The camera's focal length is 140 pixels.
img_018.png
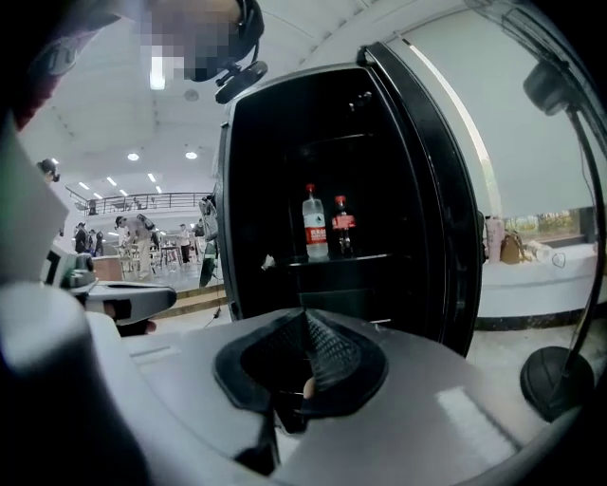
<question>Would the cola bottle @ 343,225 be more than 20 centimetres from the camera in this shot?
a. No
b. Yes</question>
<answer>b.</answer>
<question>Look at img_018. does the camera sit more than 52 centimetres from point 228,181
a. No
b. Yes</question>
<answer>a.</answer>
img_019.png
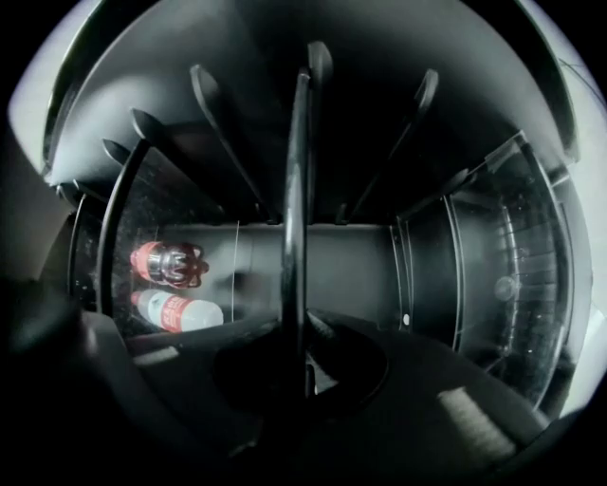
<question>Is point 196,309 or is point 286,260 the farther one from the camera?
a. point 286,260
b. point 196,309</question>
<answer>b.</answer>
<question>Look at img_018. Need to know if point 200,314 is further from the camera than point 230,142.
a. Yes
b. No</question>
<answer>a.</answer>
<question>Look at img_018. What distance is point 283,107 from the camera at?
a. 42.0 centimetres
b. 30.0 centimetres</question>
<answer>b.</answer>
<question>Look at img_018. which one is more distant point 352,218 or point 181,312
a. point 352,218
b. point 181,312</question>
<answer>b.</answer>
